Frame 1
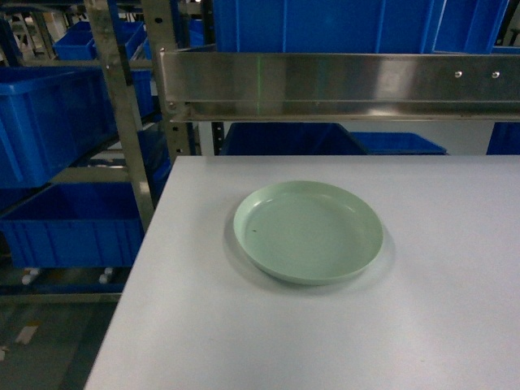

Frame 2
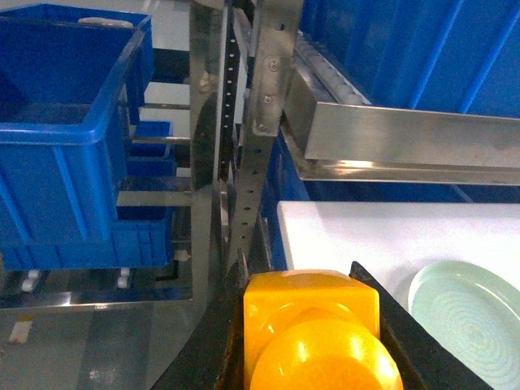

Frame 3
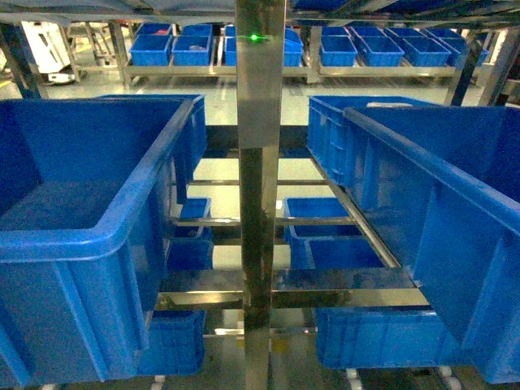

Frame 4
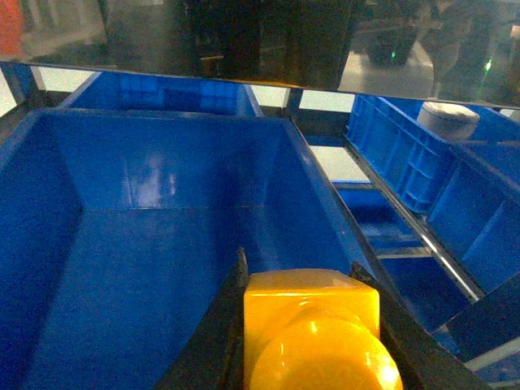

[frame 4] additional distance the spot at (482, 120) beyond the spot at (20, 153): 507 mm.
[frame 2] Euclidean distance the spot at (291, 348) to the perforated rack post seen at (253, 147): 502 mm.
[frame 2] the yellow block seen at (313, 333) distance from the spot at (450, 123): 386 mm.
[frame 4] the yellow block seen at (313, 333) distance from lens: 64 mm.
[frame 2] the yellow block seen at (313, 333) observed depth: 63 mm.
